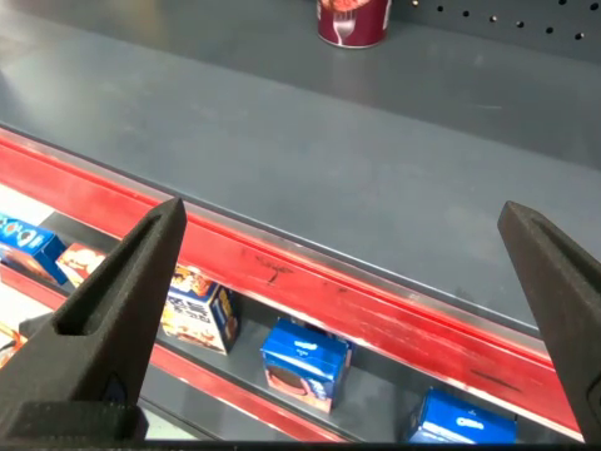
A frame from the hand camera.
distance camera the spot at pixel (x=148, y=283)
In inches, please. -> 3.7 in
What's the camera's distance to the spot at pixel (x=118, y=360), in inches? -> 3.1 in
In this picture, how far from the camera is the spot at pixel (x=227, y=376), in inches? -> 23.5 in
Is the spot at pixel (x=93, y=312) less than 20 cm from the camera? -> Yes
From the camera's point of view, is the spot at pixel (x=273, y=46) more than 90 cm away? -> No
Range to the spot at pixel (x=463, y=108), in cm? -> 32.4 cm
